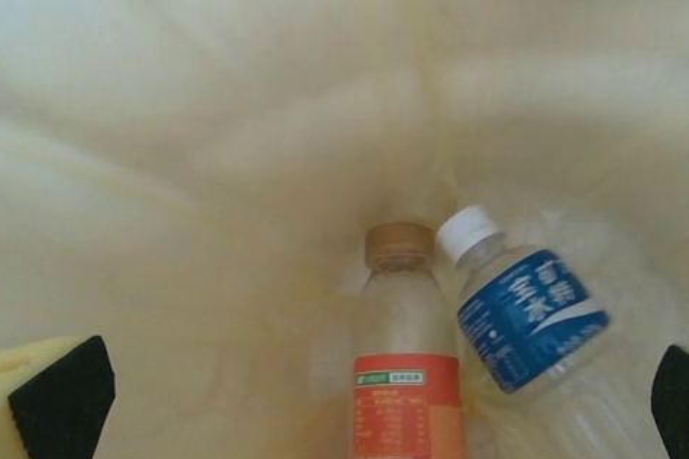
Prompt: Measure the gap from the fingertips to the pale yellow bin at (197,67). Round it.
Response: 11cm

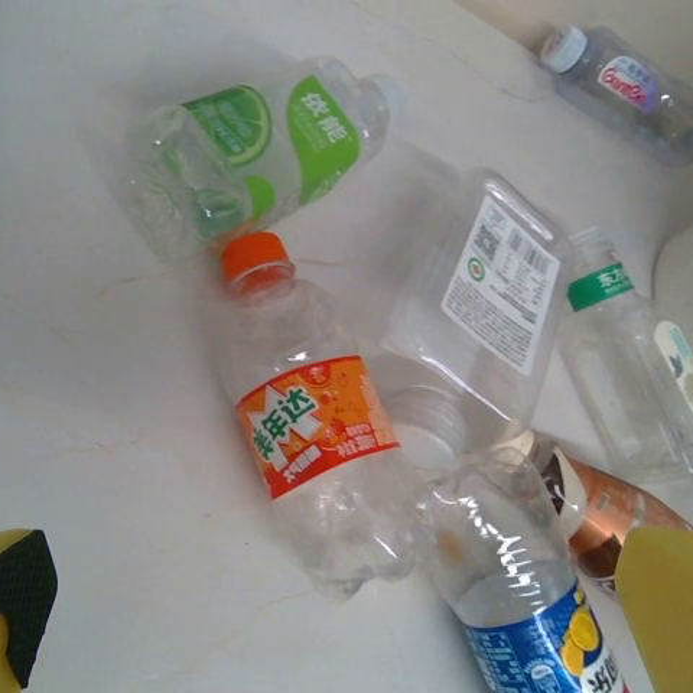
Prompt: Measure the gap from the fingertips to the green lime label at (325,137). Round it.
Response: 20cm

